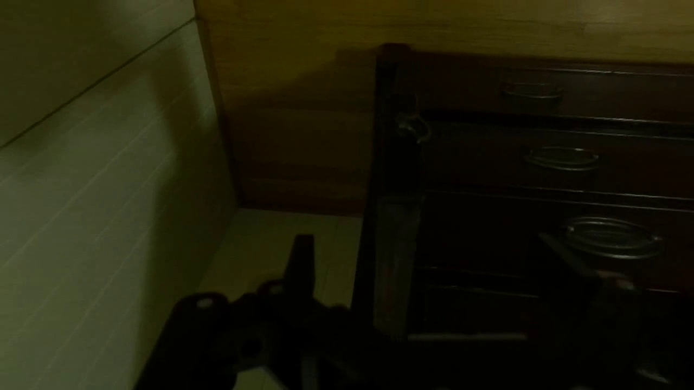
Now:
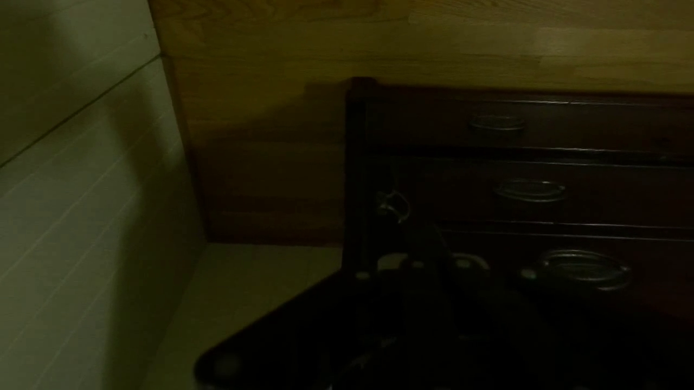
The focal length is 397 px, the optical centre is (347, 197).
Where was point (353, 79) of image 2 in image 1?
[386, 44]
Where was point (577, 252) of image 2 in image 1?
[606, 220]
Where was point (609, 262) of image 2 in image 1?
[640, 231]
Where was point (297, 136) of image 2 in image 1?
[327, 103]
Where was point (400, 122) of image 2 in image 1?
[431, 87]
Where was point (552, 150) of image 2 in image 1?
[589, 120]
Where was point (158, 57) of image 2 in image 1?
[193, 20]
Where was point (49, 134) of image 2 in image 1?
[91, 90]
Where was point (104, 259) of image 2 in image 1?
[141, 213]
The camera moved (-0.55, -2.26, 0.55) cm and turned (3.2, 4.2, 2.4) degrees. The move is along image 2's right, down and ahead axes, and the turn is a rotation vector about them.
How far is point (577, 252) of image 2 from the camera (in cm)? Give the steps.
Match in image 1: (606, 220)
Lens distortion: small
With the camera's turn undone = (606, 220) rotated by (-3.2, -4.2, -2.4) degrees = (568, 231)
Disparity in y = 231 - 252 = -21 px
Pixels from centre = 231 - 197 = 34 px
Depth = (focal length · move down - pixels from centre · move ahead) / disparity = (397 · (-2.26) - 34 · 0.55) / (-21) = (-897.22 - 18.7) / (-21) = -915.92 / (-21) = 43.6 cm
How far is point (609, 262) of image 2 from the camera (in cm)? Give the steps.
Match in image 1: (640, 231)
Lens distortion: small
With the camera's turn undone = (640, 231) rotated by (-3.2, -4.2, -2.4) degrees = (600, 240)
Disparity in y = 240 - 262 = -22 px
Pixels from centre = 240 - 197 = 43 px
Depth = (focal length · move down - pixels from centre · move ahead) / disparity = (397 · (-2.26) - 43 · 0.55) / (-22) = (-897.22 - 23.65) / (-22) = -920.87 / (-22) = 41.9 cm
